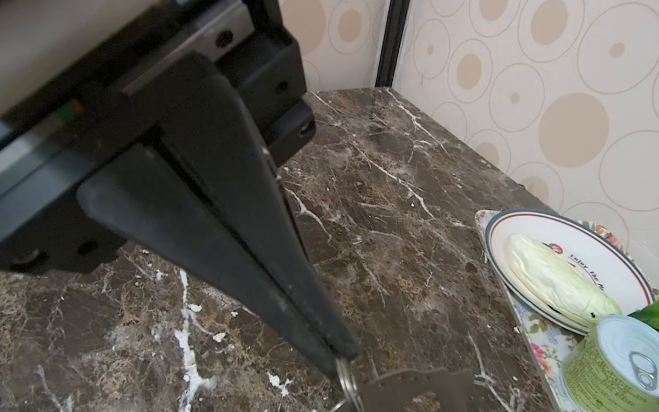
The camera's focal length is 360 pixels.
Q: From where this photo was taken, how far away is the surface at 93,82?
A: approx. 9.9 centimeters
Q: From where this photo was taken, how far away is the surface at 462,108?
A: approx. 71.5 centimeters
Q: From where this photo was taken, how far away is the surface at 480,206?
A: approx. 52.5 centimeters
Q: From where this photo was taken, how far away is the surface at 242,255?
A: approx. 9.7 centimeters
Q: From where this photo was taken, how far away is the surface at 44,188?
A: approx. 9.2 centimeters
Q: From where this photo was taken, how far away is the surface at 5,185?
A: approx. 9.4 centimeters
